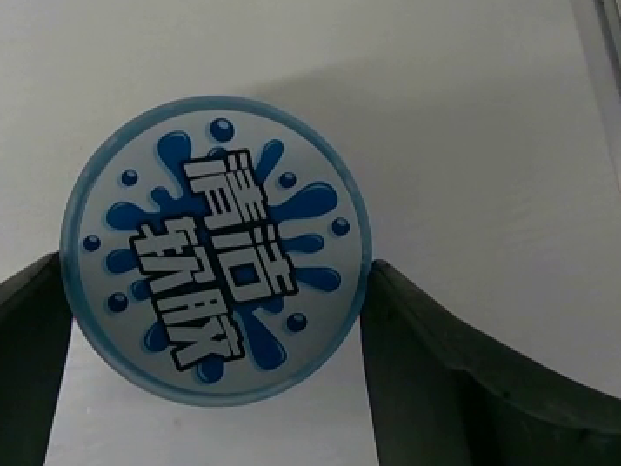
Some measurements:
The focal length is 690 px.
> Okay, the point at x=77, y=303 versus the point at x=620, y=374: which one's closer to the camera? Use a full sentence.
Of the point at x=77, y=303 and the point at x=620, y=374, the shallower in depth is the point at x=77, y=303.
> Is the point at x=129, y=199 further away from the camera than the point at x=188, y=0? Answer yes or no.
No
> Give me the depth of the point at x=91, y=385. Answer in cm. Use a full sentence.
Relative to the camera, the point at x=91, y=385 sits at a depth of 19.8 cm.
